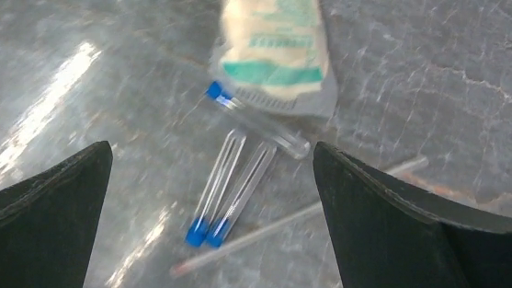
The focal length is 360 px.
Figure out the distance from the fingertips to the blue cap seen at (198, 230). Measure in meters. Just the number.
0.128

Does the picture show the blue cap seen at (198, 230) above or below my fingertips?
below

